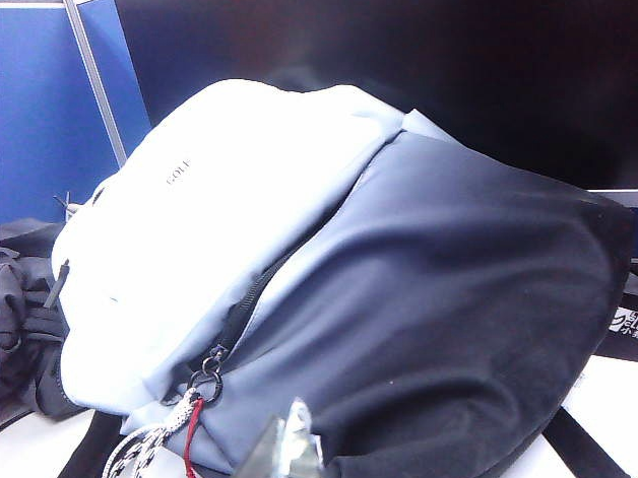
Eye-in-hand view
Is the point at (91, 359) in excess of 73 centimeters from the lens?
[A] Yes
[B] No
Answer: B
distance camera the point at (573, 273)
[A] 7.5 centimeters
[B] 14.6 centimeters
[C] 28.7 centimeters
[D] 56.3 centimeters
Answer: C
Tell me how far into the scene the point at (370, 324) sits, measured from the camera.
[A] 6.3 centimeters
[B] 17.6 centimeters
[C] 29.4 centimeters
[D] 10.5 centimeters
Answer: C
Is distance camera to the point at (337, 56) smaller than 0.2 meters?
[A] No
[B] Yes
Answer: A
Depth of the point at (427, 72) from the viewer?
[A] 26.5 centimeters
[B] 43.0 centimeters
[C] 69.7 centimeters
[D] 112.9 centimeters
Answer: B
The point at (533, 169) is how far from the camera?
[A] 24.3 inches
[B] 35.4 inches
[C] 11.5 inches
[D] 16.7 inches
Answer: D
